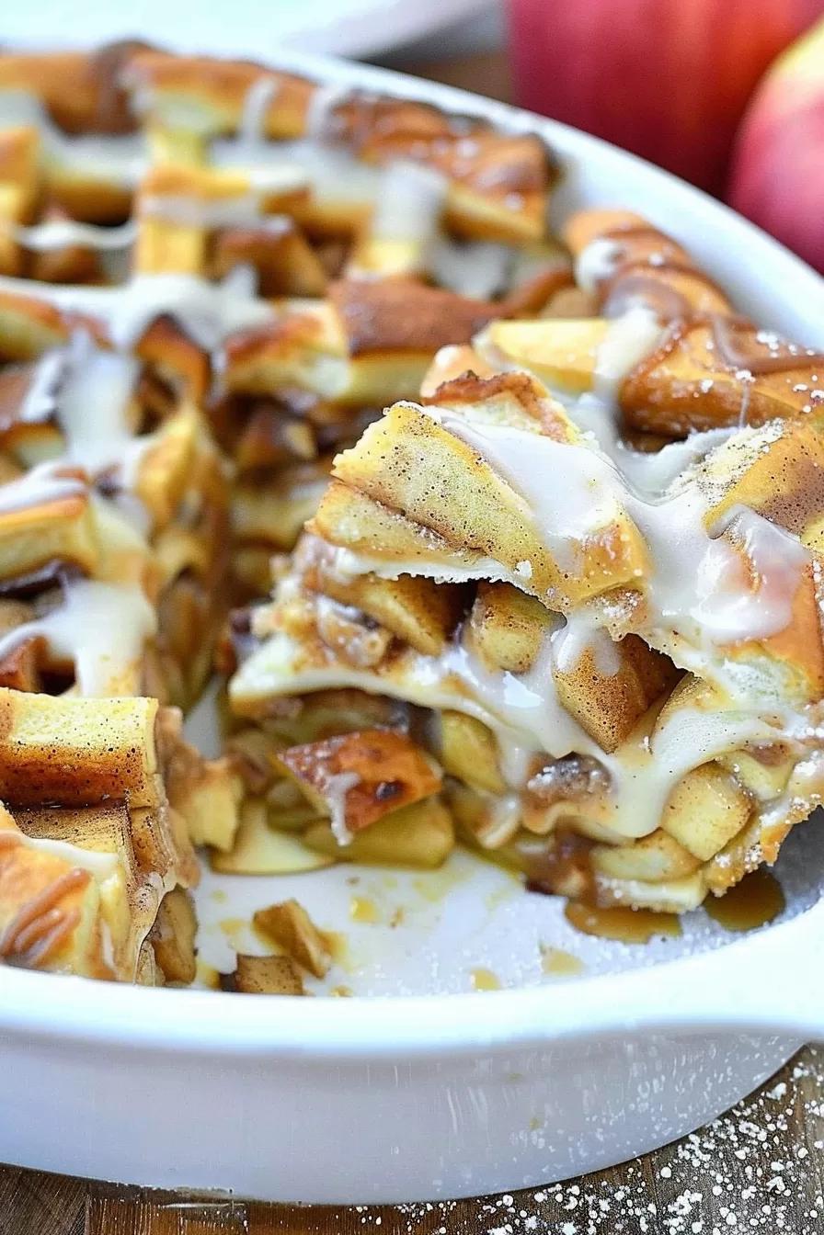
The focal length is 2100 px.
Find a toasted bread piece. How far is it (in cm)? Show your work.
Position in the image: (360, 777)
Opposite edges: (291, 775), (440, 777)
Size in the image = sqrt((440 - 291)**2 + (777 - 775)**2) = 149 px
Physical size ~ 2.9 cm
Depth = focal length * physical size / size in the image = 2100 * 2.9 / 149 = 40.9 cm
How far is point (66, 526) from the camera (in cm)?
40.7
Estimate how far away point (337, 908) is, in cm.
41.4
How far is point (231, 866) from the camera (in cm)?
42.0
